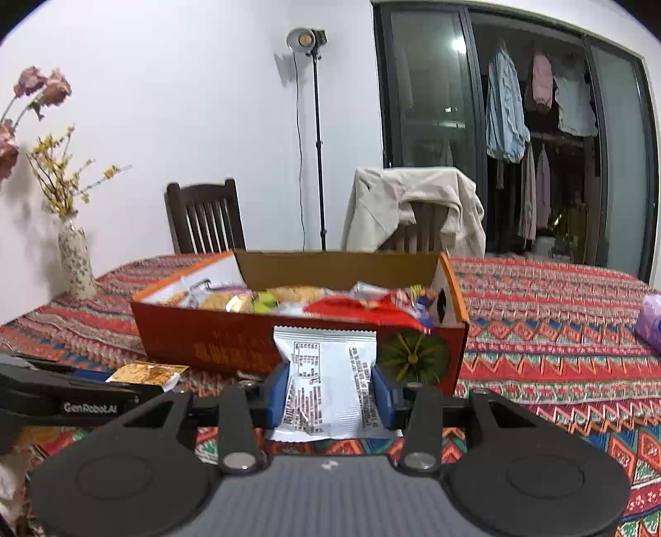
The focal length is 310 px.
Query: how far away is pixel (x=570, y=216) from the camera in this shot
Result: 2816mm, roughly.
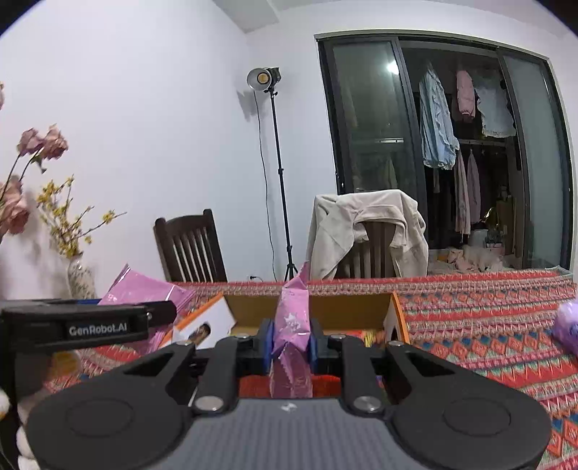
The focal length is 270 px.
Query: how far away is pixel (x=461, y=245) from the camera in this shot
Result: 3045mm, roughly.
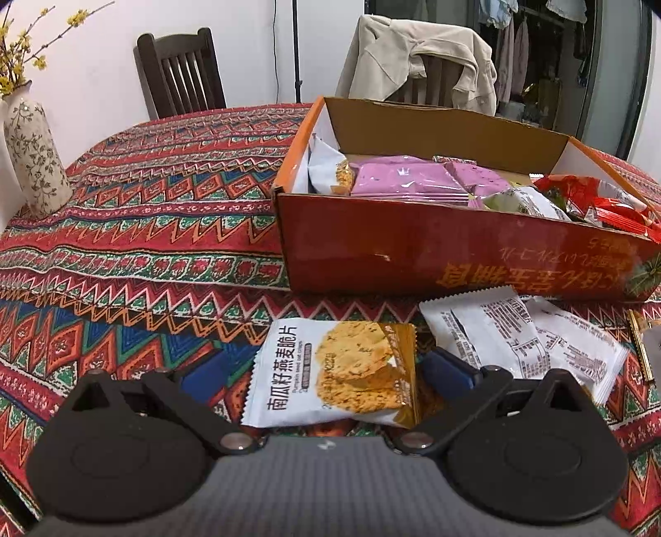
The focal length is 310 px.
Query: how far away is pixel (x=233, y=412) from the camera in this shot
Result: 136mm, roughly.
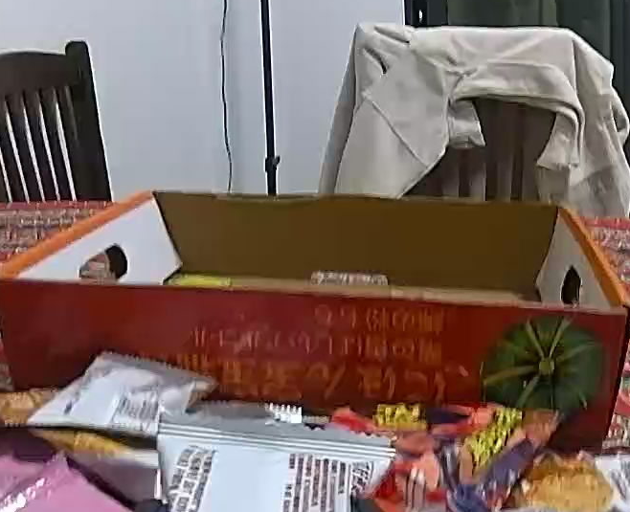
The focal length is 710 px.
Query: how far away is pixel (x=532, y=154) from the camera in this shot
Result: 1287mm, roughly.
